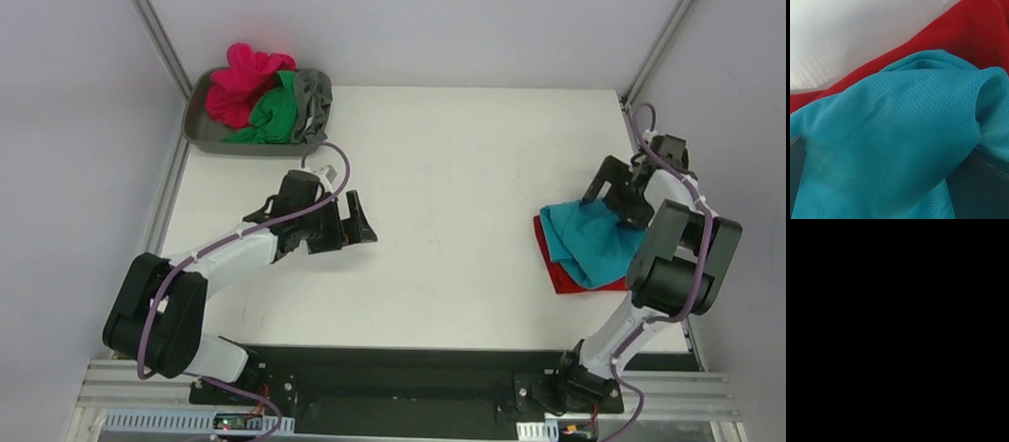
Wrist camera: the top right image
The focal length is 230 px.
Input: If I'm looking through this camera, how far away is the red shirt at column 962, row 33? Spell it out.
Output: thirteen centimetres
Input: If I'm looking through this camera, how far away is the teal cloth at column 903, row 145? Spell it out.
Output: twelve centimetres
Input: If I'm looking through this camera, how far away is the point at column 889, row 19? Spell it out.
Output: fifteen centimetres
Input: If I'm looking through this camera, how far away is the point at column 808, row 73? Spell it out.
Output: seventeen centimetres
